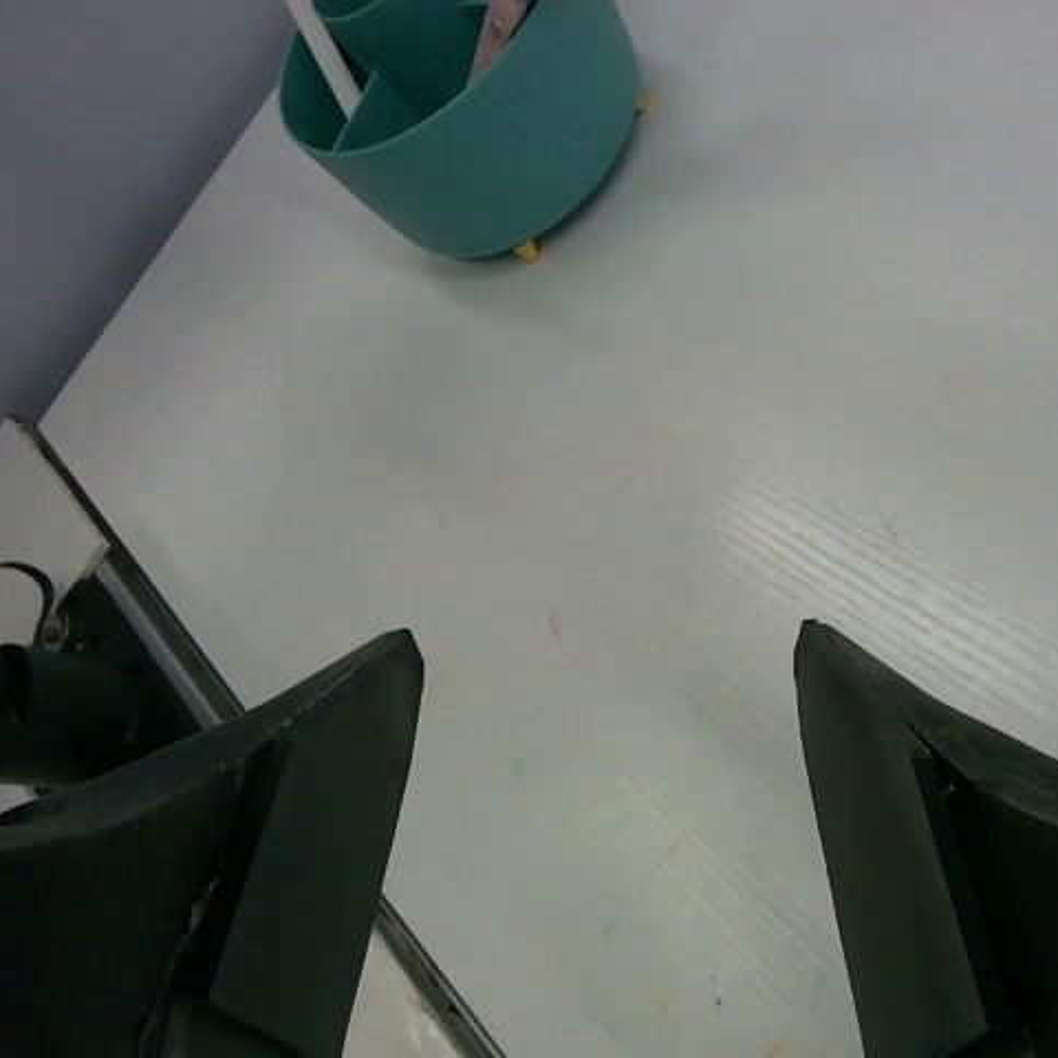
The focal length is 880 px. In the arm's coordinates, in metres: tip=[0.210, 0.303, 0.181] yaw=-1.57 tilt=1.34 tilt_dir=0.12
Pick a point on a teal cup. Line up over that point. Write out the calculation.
Teal cup: at (472, 175)
Where the gripper would land: (842, 781)
Error right in the image: about -0.105 m
Error up in the image: about 0.238 m
Image right, in the arm's axes = (cos(yaw), sin(yaw)) = (cos(-1.57), sin(-1.57)) = (0.001, -1.000)
Image up, in the arm's axes = (-sin(yaw), cos(yaw)) = (1.000, 0.001)
Move = error right * image right + error up * image up = -0.105 * (0.001, -1.000) + 0.238 * (1.000, 0.001) = (0.238, 0.105) m
Goal = tip + move = (0.210, 0.303) + (0.238, 0.105) = (0.448, 0.408) m
Length of the move = sqrt(0.238^2 + 0.105^2) = 0.260 m
Lined up before the move (within 0.02 m)? 0.260 >= 0.02, so no
